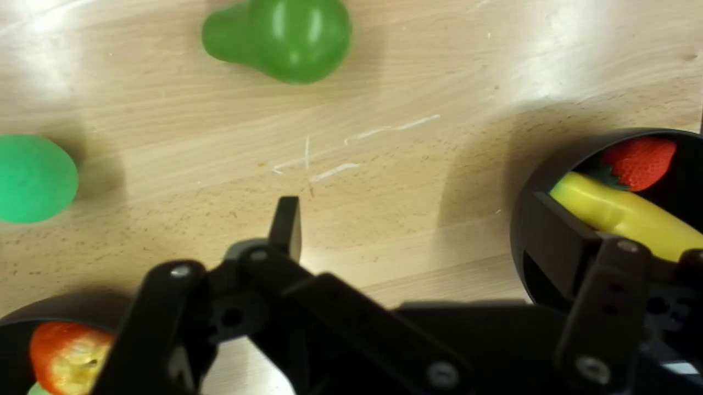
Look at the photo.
Input: Find the distance between the spot at (308, 193) and the spot at (643, 40). In m, please.
Output: Roughly 0.297 m.
Input: What's the camera's distance to the spot at (85, 217) (m)?
Output: Close to 0.330 m.
Input: How far is it from the spot at (278, 51) over to the spot at (85, 217) (m)?
Output: About 0.219 m.
Input: Which is farther out, the spot at (278, 51) or the spot at (643, 40)?
Output: The spot at (643, 40), it's more distant.
Input: Find the depth of the spot at (491, 161). In m, please.
Output: The depth is 0.340 m.
Input: How much distance separates the camera from the spot at (153, 121) (m)?
Output: 0.307 m, roughly.
